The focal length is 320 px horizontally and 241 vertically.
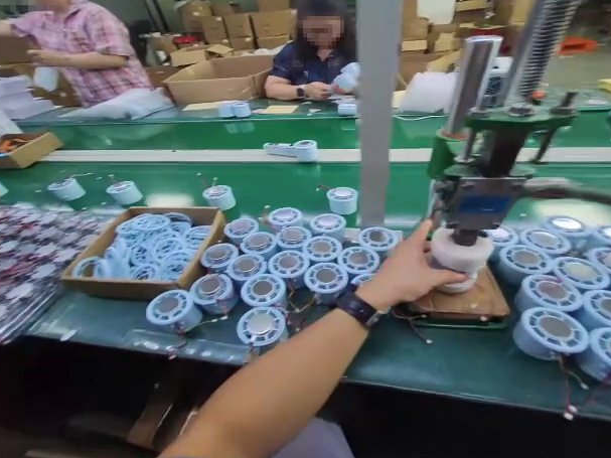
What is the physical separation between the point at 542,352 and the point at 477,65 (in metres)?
0.419

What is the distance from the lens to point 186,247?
1.814 feet

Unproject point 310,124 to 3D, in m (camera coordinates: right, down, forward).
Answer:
(0.018, -0.495, 1.055)

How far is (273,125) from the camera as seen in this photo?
1.093 metres

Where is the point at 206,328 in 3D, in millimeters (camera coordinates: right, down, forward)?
(-140, 177, 493)

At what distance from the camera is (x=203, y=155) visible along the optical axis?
35.66 inches

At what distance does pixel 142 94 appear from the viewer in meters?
1.274

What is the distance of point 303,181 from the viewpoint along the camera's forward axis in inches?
34.76

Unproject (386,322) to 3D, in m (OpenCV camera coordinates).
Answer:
(0.107, 0.156, 0.468)

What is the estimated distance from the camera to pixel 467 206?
0.310m

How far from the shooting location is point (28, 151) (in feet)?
3.181

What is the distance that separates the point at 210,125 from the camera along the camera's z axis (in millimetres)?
1244

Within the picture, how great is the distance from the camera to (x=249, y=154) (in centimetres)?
85.0
